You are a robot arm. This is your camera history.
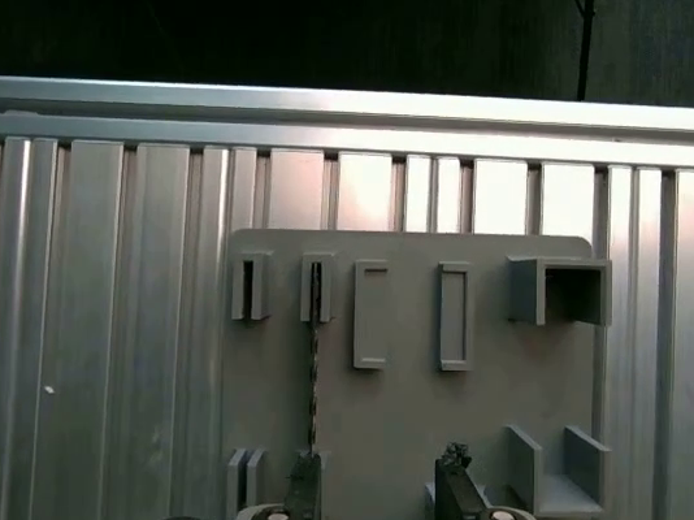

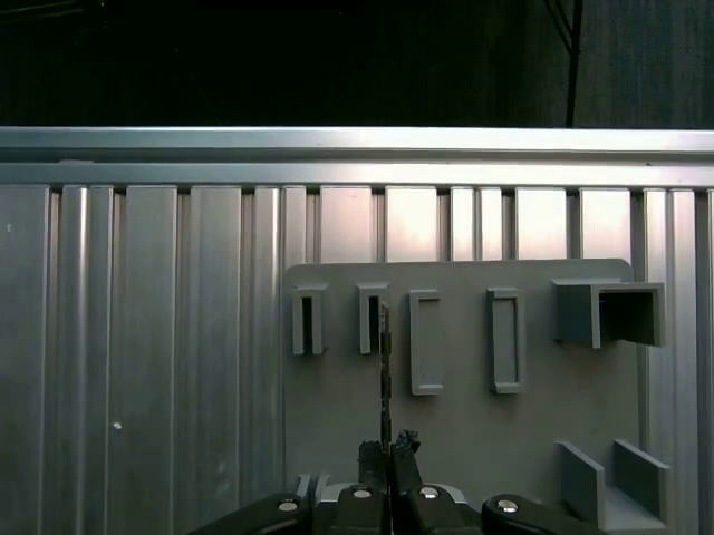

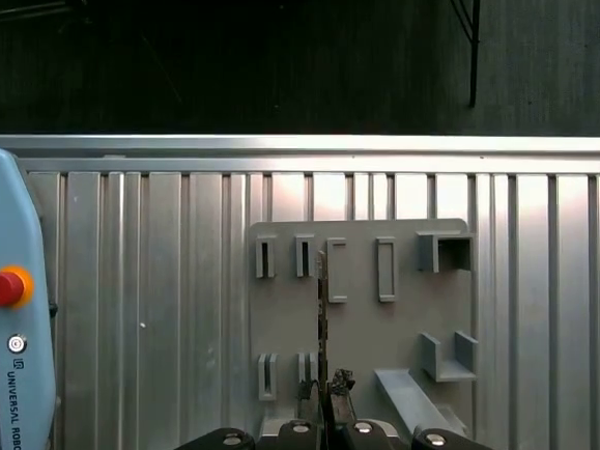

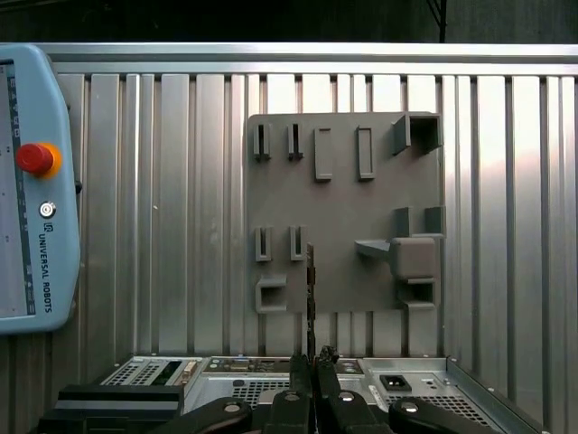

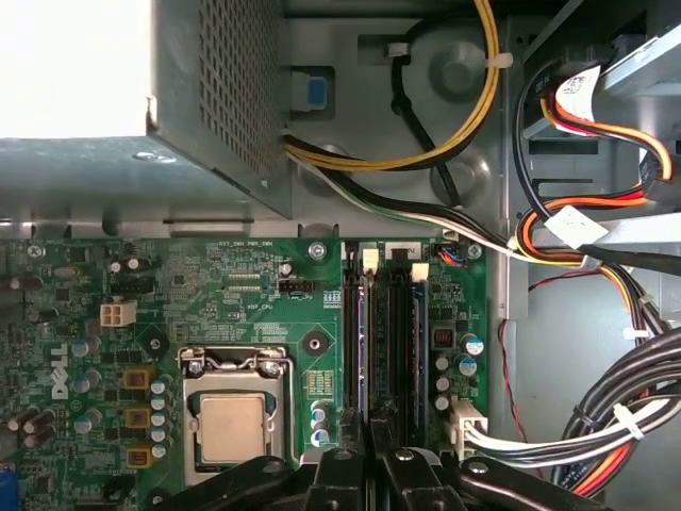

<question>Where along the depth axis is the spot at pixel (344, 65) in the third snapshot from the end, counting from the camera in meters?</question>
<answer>~1.232 m.</answer>
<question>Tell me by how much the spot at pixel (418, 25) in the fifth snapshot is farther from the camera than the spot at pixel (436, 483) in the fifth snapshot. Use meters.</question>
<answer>~0.114 m.</answer>
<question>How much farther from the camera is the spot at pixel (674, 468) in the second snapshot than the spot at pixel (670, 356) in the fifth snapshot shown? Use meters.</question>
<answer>0.126 m.</answer>
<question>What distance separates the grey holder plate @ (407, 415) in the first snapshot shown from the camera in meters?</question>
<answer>~0.291 m.</answer>
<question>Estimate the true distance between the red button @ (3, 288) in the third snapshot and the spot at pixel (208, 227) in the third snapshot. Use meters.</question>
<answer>~0.175 m.</answer>
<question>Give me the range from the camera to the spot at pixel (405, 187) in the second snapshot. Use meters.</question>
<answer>~0.268 m.</answer>
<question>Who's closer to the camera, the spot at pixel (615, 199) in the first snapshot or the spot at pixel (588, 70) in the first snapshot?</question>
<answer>The spot at pixel (615, 199) in the first snapshot.</answer>
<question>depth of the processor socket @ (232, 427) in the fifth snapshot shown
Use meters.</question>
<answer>~0.192 m.</answer>
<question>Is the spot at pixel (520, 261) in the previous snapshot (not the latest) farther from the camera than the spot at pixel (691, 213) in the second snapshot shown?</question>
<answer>Yes.</answer>
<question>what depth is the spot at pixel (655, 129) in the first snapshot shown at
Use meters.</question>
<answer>~0.303 m.</answer>
